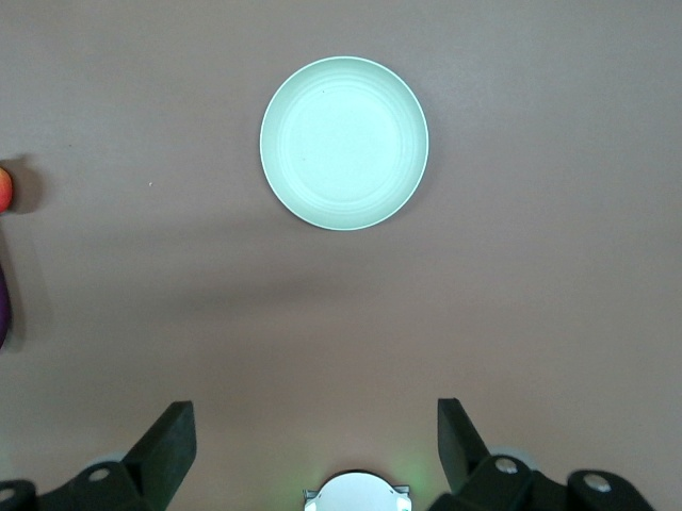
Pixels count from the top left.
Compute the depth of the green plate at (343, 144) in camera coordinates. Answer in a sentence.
The camera is 56.4 cm from the green plate at (343, 144).
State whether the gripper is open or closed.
It is open.
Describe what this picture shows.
A pale green round plate sits on a plain grayish-brown surface, with a red object and a dark purple object partly visible at the left edge and black gripper fingers at the bottom.
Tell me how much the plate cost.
Can't tell from the photo.
